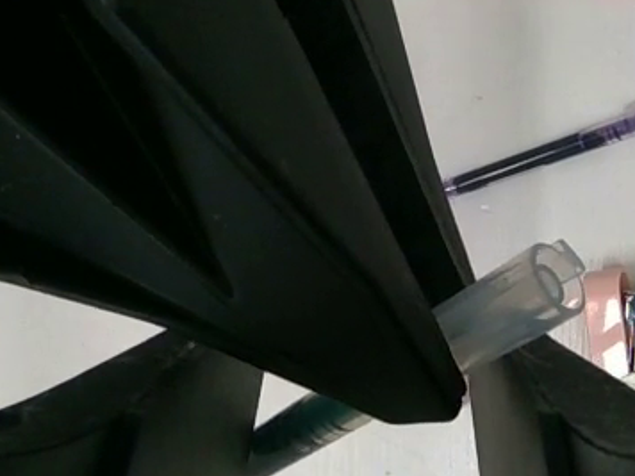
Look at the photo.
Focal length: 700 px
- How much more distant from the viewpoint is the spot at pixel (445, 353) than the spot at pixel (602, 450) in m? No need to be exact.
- 0.04 meters
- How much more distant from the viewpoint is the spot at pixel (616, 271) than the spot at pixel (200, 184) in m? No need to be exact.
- 0.19 meters
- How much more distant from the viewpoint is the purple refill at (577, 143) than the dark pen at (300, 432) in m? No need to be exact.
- 0.17 meters
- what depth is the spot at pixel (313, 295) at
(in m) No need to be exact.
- 0.09 meters
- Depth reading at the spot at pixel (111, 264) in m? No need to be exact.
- 0.10 meters
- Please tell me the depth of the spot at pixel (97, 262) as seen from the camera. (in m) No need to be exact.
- 0.10 meters
